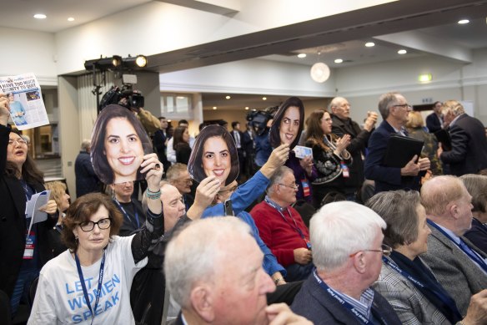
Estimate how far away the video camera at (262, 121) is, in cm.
398.0
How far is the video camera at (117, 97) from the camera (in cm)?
367.7
